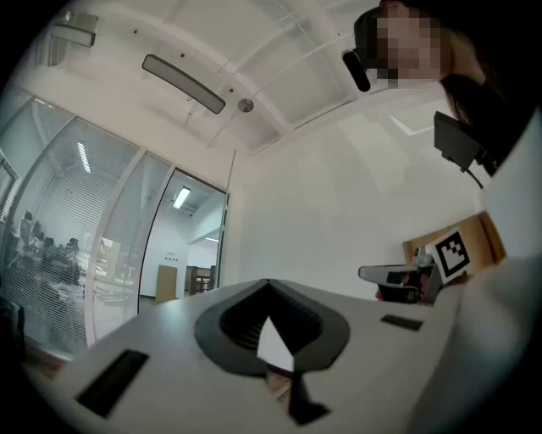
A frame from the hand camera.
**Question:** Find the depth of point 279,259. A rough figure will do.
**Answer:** roughly 135 centimetres

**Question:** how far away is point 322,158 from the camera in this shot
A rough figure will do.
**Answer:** roughly 146 centimetres

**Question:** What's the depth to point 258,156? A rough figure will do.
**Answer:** roughly 260 centimetres

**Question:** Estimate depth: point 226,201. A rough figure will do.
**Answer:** roughly 191 centimetres

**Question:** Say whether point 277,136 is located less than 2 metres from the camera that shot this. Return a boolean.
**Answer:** false

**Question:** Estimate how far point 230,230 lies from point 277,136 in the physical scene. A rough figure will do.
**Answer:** roughly 225 centimetres

